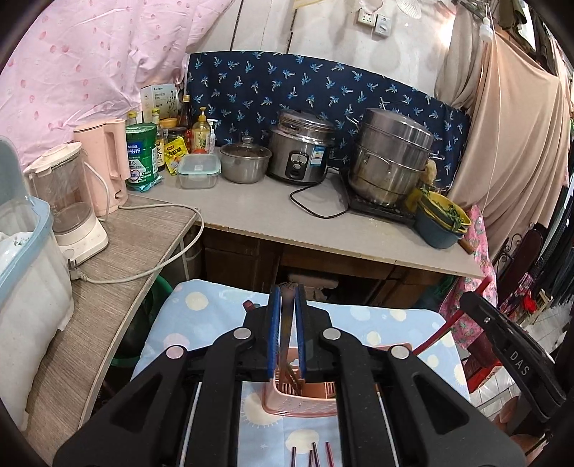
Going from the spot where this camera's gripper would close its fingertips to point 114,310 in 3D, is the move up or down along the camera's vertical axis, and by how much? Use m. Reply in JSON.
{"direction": "down", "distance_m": 0.096}

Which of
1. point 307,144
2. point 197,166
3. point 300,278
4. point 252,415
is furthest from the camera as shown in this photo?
point 300,278

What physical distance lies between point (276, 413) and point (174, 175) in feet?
2.650

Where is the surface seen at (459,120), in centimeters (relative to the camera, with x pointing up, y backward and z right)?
(58.6, -77.3, 89.2)

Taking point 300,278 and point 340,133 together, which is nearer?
point 340,133

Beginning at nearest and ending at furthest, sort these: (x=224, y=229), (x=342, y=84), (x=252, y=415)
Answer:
(x=252, y=415), (x=224, y=229), (x=342, y=84)

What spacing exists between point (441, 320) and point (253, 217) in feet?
1.998

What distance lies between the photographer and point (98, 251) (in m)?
0.344

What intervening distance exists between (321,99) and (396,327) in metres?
0.929

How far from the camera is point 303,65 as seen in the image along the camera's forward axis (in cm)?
77.0

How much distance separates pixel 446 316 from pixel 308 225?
2.701 feet

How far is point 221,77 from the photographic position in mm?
828

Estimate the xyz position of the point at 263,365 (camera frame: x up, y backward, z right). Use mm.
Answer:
(-45, -65, -8)

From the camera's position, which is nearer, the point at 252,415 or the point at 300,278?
the point at 252,415

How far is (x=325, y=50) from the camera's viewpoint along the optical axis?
0.796m

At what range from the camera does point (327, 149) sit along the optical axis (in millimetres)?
779

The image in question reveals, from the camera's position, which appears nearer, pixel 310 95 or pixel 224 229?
pixel 224 229

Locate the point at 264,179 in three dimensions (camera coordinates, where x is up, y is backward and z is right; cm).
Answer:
(21.0, -84.0, -9.1)

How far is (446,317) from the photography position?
791 mm

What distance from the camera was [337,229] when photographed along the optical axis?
0.652m

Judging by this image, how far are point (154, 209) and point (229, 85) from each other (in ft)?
2.394

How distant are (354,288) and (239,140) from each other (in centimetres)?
97.0

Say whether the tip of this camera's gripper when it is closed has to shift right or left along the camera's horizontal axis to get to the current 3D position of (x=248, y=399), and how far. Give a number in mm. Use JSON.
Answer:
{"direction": "left", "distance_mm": 62}

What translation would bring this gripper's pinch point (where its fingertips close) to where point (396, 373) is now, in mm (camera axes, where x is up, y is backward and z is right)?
(-8, 79, 34)

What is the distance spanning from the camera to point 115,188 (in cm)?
44.7

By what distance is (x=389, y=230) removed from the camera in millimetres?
724

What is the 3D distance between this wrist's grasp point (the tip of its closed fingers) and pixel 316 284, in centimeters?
104.6
